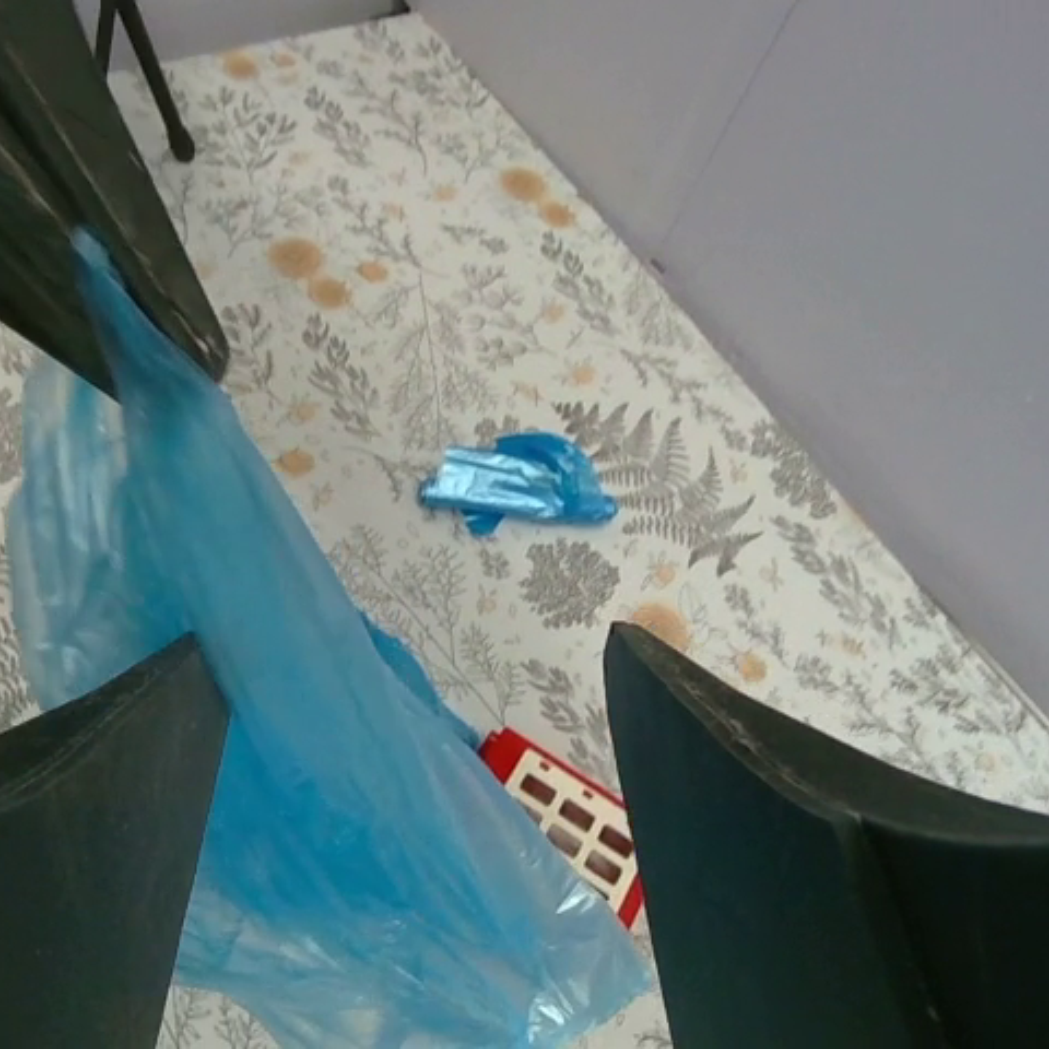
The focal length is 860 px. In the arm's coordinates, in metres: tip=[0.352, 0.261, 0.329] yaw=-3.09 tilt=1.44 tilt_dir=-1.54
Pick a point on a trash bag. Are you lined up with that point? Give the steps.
Trash bag: at (164, 536)
Going straight down, the gripper lands at: (328, 916)
Gap right in the image ~ -0.039 m
Gap up in the image ~ -0.003 m
Image right, in the arm's axes = (cos(yaw), sin(yaw)) = (cos(-3.09), sin(-3.09)) = (-0.999, -0.052)
Image up, in the arm's axes = (-sin(yaw), cos(yaw)) = (0.052, -0.999)
Move = gap right * image right + gap up * image up = -0.039 * (-0.999, -0.052) + (-0.003) * (0.052, -0.999) = (0.039, 0.005) m
New position = tip + move = (0.352, 0.261) + (0.039, 0.005) = (0.391, 0.266) m
Length of the move = sqrt(0.039**2 + 0.005**2) = 0.039 m
Lined up (within 0.02 m)? 0.039 >= 0.02, so no
